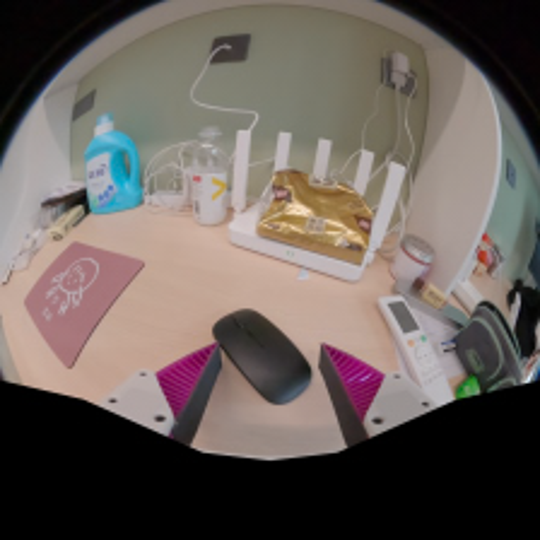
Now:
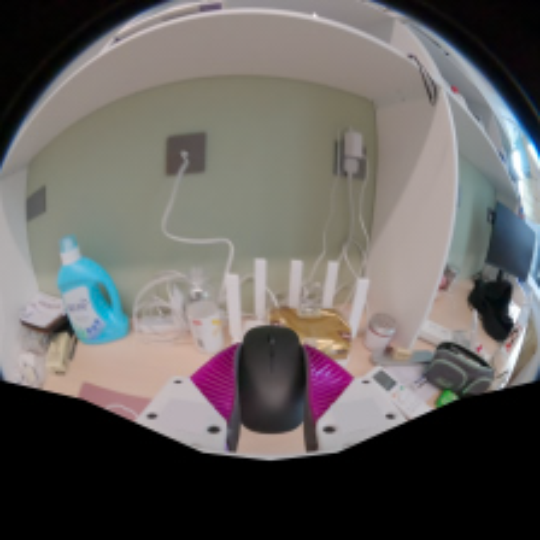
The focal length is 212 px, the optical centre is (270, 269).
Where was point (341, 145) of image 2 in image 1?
[388, 62]
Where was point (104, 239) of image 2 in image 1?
[141, 119]
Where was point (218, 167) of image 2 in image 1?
[258, 57]
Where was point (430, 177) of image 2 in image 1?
[474, 99]
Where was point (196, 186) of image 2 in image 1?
[235, 71]
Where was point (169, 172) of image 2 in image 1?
[212, 61]
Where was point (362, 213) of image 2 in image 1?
[412, 130]
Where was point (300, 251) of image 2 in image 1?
[336, 146]
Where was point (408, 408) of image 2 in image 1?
[425, 374]
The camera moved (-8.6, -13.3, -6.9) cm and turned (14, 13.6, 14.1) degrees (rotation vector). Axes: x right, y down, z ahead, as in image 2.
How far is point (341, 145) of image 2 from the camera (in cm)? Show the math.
Match in image 1: (388, 62)
Lens distortion: too large to triangulate
Estimated depth ≈ 42.3 cm
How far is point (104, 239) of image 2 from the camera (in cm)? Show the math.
Match in image 1: (141, 119)
Lens distortion: too large to triangulate
Estimated depth ≈ 40.3 cm
